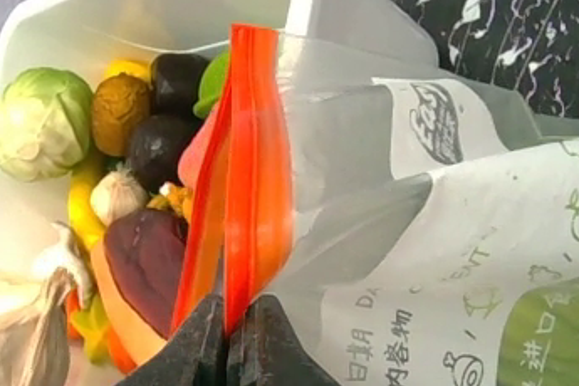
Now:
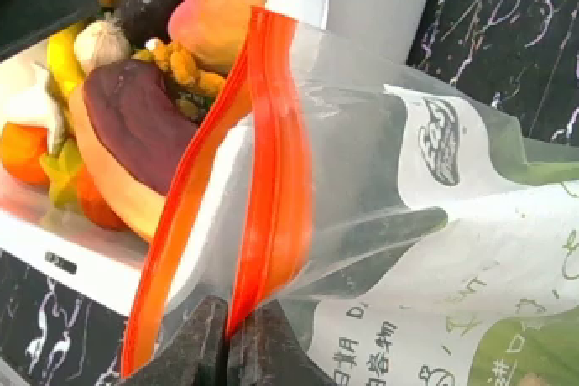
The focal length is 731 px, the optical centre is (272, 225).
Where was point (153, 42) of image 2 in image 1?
[166, 187]
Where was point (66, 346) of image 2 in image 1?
out of view
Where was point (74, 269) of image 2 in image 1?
out of view
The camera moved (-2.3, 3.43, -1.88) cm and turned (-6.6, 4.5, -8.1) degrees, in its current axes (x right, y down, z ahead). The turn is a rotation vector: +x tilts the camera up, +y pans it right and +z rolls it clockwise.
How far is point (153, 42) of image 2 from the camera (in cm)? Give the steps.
Same point in image 1: (166, 187)
Lens distortion: small
With the camera's turn undone = (166, 187) rotated by (6.6, -4.5, 8.1) degrees = (117, 82)
Parallax in y = 82 - 42 = 40 px
Pixels from centre = 82 - 225 = -143 px
Depth = (focal length * move down - pixels from centre * move ahead) / parallax = (731 * 3.43 - (-143) * (-1.88)) / 40 = (2507.33 - 268.84) / 40 = 2238.49 / 40 = 56.0 cm
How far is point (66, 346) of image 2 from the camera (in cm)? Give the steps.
Same point in image 1: out of view, so can't triangulate
Depth: about 64.3 cm
